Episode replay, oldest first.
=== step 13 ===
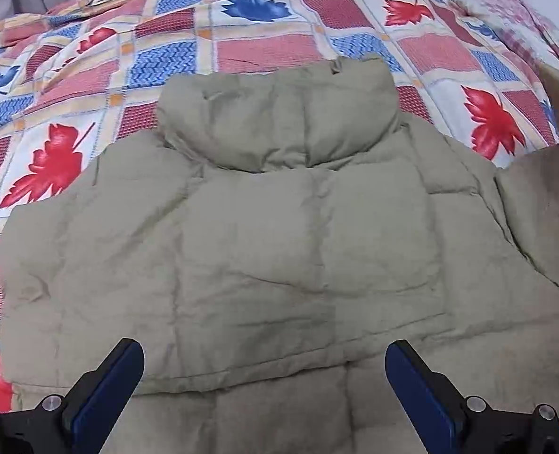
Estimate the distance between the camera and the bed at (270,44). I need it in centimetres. 36.0 centimetres
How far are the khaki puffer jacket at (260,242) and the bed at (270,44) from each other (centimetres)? 32.2 centimetres
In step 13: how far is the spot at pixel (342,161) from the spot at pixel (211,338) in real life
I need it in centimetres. 17.7 centimetres
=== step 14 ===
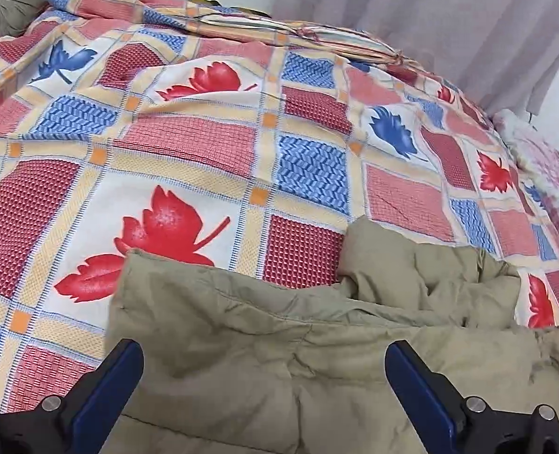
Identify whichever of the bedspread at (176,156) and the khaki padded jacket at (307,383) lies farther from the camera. The bedspread
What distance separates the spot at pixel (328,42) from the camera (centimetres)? 53.4 centimetres
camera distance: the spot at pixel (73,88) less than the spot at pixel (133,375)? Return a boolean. False
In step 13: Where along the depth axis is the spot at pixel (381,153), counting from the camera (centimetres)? 24.3 centimetres
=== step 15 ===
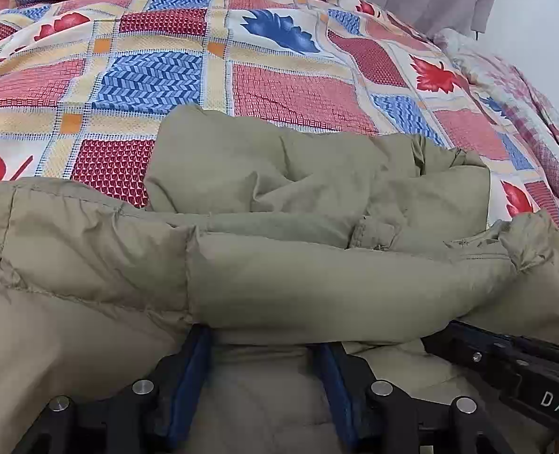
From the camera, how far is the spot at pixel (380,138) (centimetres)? 21.4 centimetres
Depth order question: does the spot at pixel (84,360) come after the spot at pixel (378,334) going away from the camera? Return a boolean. False
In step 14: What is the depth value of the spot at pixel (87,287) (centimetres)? 19.2 centimetres
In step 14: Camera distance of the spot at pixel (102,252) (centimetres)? 21.3 centimetres
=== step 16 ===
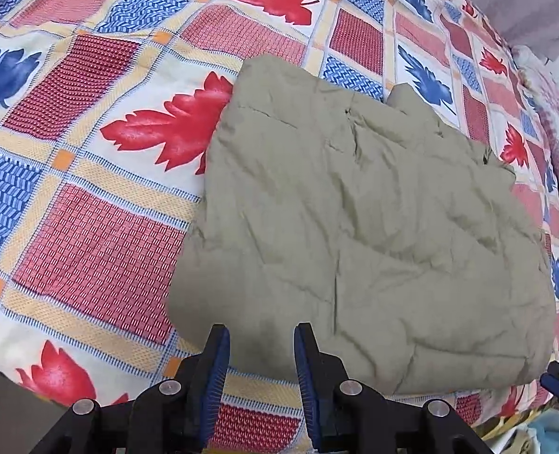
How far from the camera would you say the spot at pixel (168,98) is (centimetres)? 24.9 centimetres
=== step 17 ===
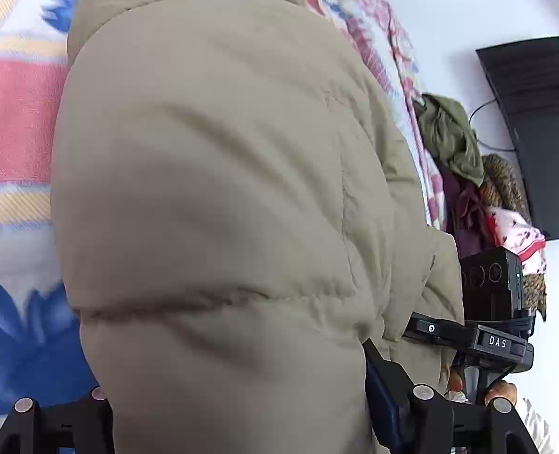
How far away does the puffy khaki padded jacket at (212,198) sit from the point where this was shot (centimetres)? 7.4 centimetres
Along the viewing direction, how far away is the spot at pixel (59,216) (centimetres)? 7.7 centimetres
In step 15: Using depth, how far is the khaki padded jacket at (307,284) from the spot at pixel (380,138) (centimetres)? 16.6 centimetres
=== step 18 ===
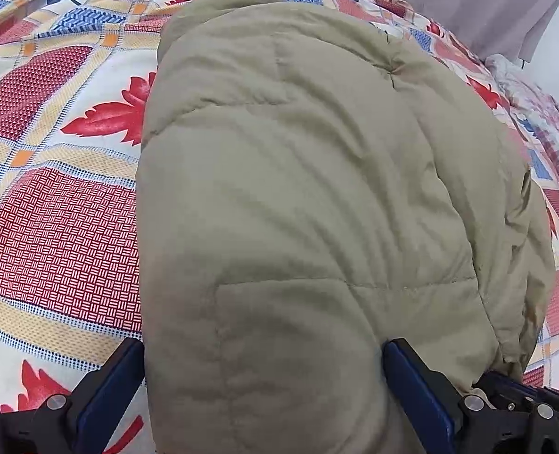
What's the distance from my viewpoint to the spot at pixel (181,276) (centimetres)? 8.2 centimetres
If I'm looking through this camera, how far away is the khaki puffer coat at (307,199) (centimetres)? 9.4 centimetres
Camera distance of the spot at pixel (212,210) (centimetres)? 8.6 centimetres
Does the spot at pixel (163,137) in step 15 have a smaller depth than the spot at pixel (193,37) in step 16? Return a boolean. True
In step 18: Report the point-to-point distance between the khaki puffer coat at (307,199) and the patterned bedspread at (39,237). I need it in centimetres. 16.7 centimetres
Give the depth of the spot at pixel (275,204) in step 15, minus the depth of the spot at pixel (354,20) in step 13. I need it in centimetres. -27.7 centimetres
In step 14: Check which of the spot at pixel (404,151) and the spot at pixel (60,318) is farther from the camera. The spot at pixel (404,151)
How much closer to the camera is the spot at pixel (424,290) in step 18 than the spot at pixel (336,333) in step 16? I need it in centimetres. 7.3 centimetres
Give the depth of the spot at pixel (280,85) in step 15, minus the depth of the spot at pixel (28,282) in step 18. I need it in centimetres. 14.6 centimetres
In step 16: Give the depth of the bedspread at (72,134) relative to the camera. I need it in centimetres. 20.2 centimetres
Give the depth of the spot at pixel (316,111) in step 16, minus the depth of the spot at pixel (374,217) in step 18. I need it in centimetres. 12.5 centimetres
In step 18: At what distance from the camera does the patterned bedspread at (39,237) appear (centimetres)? 13.8 centimetres
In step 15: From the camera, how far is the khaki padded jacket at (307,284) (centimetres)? 9.3 centimetres
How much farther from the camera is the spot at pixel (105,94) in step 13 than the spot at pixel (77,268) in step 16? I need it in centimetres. 12.7 centimetres
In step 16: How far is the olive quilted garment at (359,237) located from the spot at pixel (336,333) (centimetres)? 7.2 centimetres
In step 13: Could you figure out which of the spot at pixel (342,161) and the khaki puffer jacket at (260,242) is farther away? The spot at pixel (342,161)
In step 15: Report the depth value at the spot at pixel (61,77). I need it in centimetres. 18.5 centimetres
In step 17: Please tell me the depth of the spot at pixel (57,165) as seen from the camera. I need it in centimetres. 7.9 centimetres
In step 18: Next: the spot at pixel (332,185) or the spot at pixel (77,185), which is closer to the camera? The spot at pixel (332,185)
